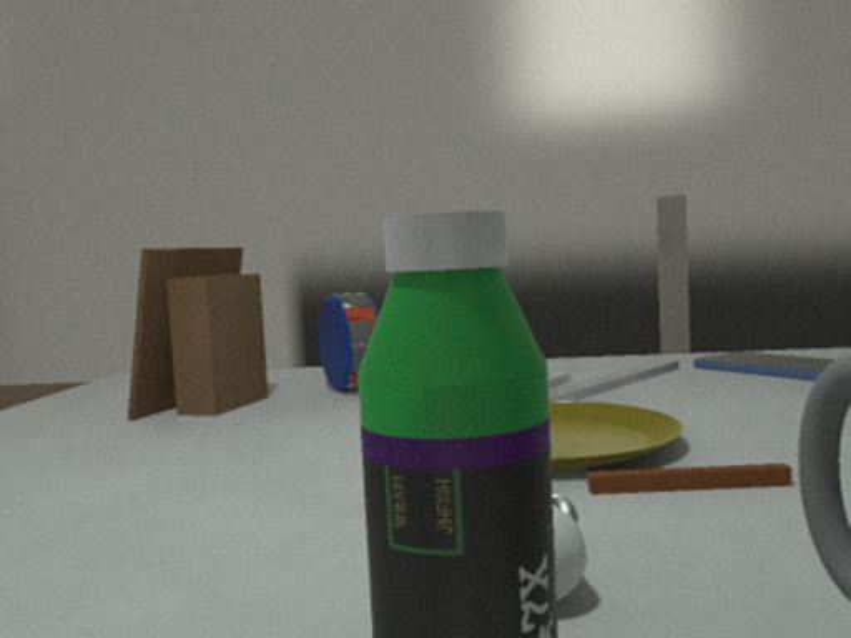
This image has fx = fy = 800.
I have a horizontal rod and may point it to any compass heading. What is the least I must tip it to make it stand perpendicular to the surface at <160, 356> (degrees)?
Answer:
11°
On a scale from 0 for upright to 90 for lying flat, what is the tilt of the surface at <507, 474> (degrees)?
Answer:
0°
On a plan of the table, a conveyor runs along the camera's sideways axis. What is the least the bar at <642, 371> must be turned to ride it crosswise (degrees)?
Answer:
43°
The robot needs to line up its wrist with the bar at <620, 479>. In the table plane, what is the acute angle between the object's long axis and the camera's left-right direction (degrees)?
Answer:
1°
